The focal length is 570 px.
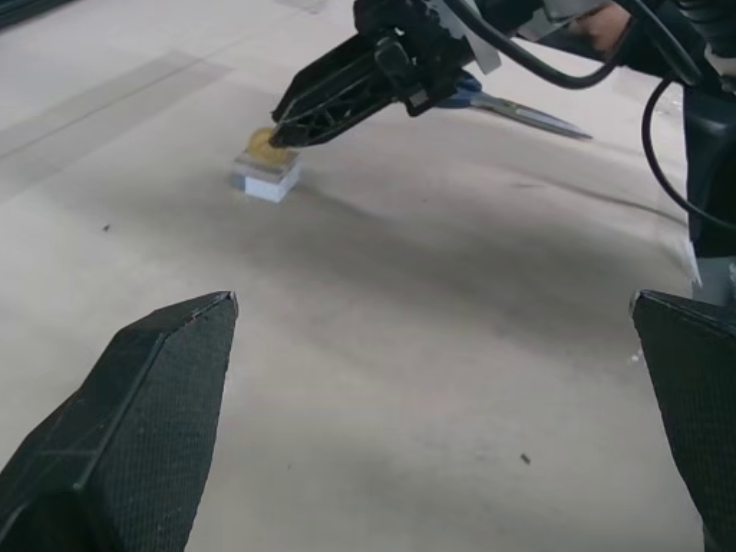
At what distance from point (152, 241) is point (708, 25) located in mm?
291

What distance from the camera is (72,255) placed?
0.276 metres

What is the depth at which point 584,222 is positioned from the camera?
1.157ft

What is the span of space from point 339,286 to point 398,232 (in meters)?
0.055

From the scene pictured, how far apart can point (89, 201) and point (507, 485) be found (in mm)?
254

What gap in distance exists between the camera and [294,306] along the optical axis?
0.878 feet

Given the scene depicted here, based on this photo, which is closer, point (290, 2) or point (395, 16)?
point (395, 16)

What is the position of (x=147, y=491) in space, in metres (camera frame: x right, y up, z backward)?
(-0.025, -0.025, -0.065)

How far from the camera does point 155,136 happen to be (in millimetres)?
362

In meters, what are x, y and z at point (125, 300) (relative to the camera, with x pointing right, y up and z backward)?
(-0.110, -0.011, -0.259)

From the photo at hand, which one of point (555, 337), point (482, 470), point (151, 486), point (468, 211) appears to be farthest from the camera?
point (468, 211)

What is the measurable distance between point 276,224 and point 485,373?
138 millimetres

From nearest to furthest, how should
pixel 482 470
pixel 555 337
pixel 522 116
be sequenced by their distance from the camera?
pixel 482 470
pixel 555 337
pixel 522 116

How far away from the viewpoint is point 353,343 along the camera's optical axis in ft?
0.841

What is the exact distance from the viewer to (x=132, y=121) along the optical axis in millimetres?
373

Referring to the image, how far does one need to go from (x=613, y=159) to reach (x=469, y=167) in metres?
0.122

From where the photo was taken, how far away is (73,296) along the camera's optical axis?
25.7 centimetres

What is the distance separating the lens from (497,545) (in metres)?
0.199

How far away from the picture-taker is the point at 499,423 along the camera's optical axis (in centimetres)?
23.5

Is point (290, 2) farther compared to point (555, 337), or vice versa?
point (290, 2)

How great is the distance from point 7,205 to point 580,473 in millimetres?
306

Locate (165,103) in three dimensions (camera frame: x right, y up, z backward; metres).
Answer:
(-0.140, 0.120, -0.395)
